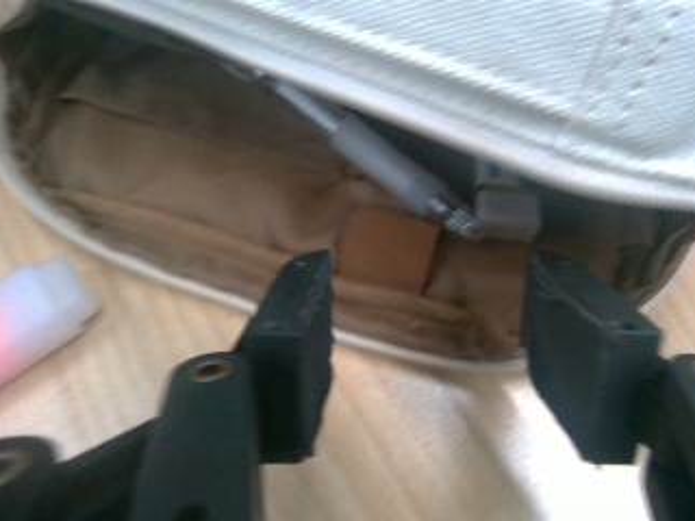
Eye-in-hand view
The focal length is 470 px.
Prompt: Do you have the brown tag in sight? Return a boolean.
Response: True

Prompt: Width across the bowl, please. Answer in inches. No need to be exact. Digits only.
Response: No bowl in this image.

